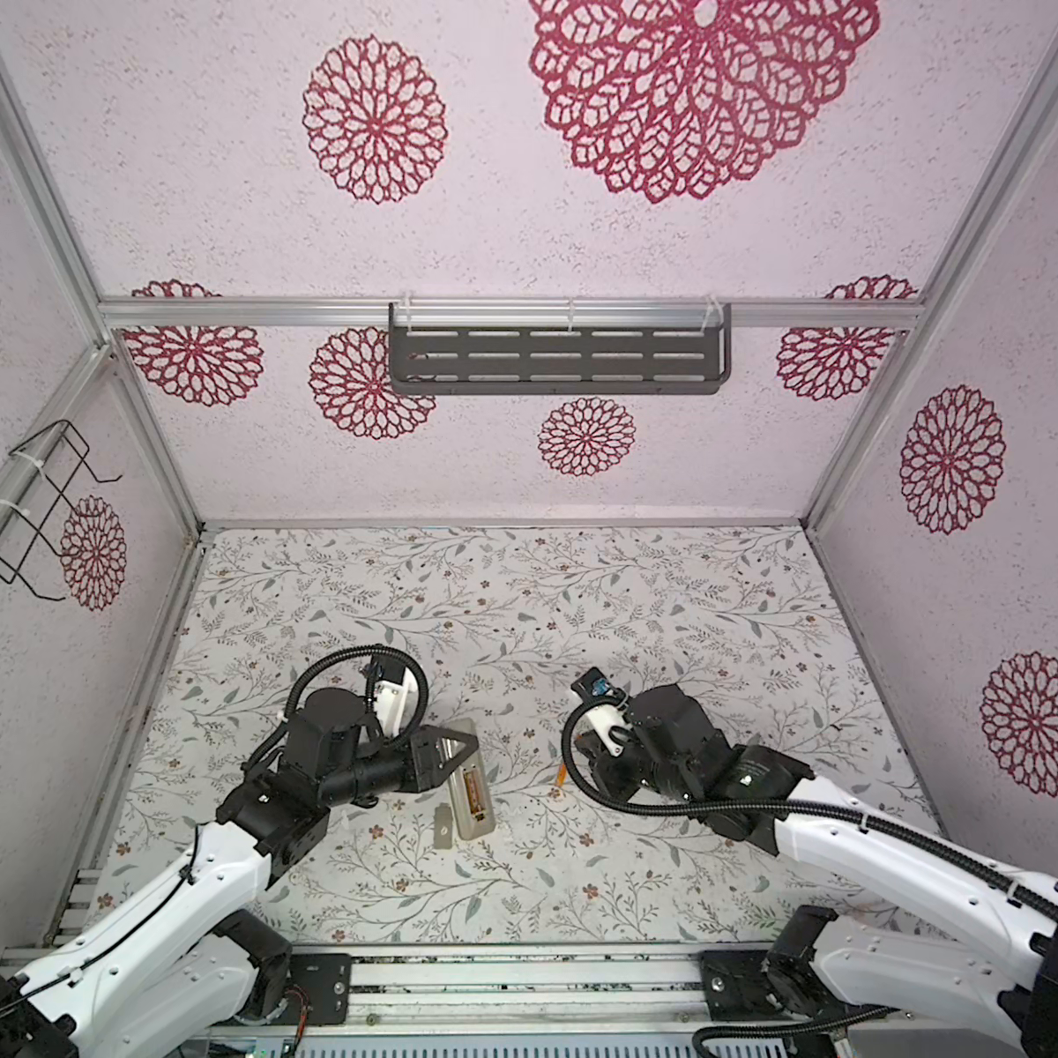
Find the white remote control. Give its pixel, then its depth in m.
(474, 811), 0.738 m
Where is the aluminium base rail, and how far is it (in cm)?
(405, 994), 76.2 cm
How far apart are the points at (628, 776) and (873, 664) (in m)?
0.644
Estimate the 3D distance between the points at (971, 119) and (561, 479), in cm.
71.1
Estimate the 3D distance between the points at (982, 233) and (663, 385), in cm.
43.4
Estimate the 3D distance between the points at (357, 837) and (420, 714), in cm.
32.7
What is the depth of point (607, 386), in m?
0.946
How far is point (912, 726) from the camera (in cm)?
101.9
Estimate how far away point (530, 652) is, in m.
1.061
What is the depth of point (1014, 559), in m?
0.829
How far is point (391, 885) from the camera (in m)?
0.830
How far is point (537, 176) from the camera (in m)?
0.825
